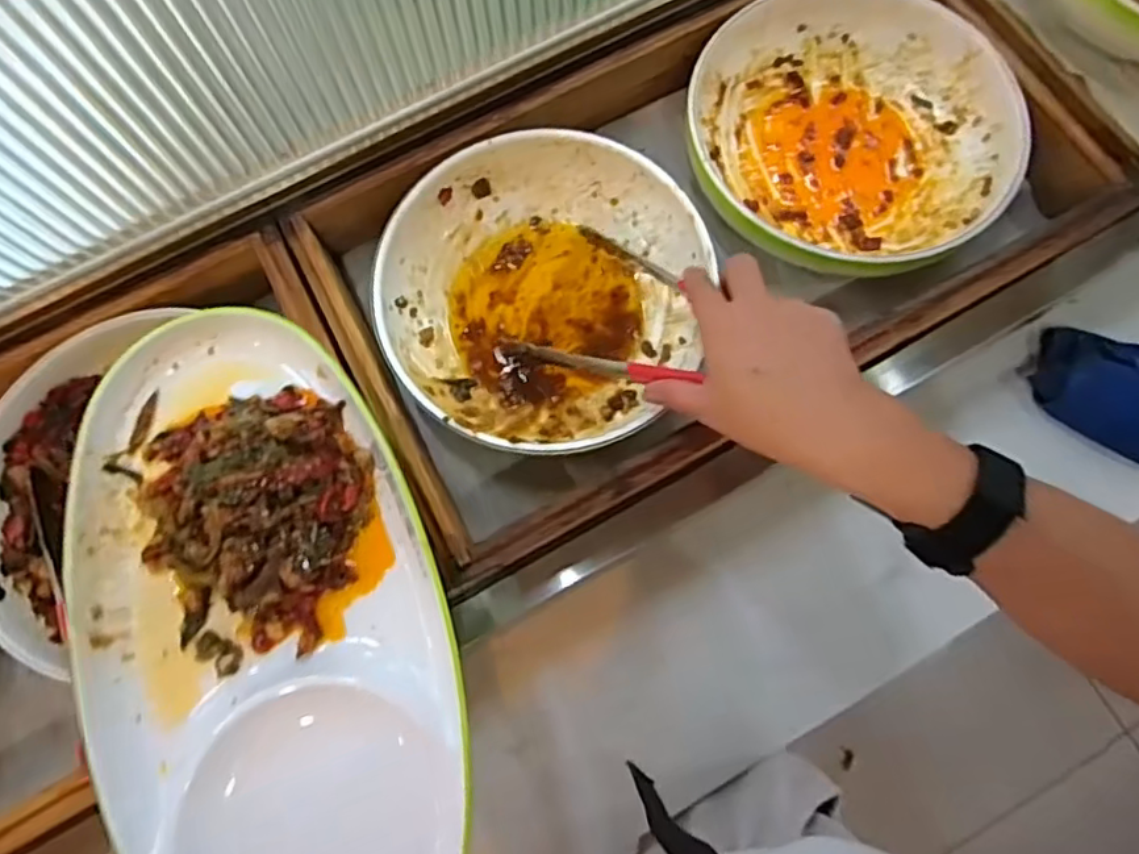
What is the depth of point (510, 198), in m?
0.528
